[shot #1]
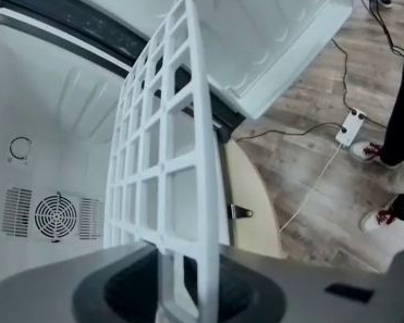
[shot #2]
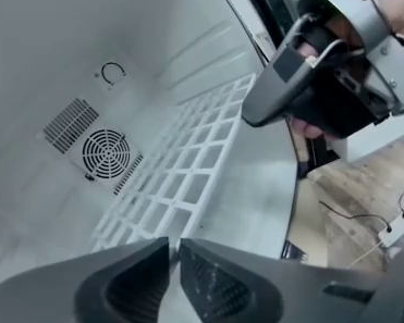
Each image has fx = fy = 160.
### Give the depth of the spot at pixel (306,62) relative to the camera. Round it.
4in

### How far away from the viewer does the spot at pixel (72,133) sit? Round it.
8in

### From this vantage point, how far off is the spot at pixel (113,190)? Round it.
10in

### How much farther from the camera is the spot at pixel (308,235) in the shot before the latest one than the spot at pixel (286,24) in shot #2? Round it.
27in

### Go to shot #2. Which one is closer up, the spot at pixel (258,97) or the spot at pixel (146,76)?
the spot at pixel (258,97)

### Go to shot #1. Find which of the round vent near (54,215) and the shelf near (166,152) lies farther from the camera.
the round vent

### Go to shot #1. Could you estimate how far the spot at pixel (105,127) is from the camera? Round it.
11in

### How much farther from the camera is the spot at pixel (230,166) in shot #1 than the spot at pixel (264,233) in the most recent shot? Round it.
4in

